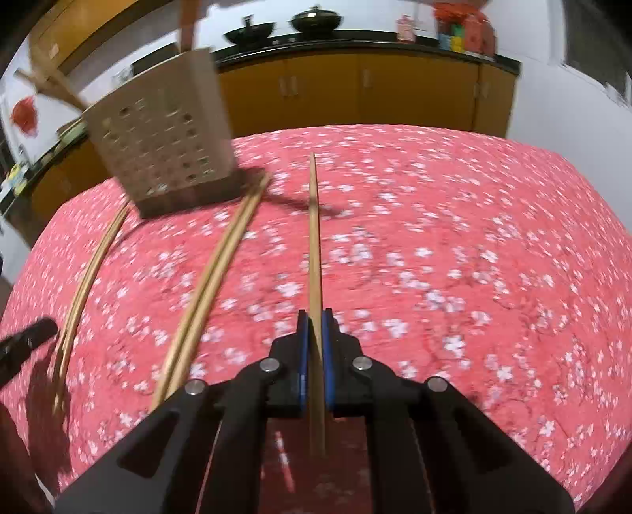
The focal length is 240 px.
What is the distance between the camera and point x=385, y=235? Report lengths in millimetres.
169 millimetres.

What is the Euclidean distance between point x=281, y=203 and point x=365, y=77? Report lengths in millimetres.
1249 millimetres.

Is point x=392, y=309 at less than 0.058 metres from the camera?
Nope.

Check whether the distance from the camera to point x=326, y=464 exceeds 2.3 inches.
Yep.

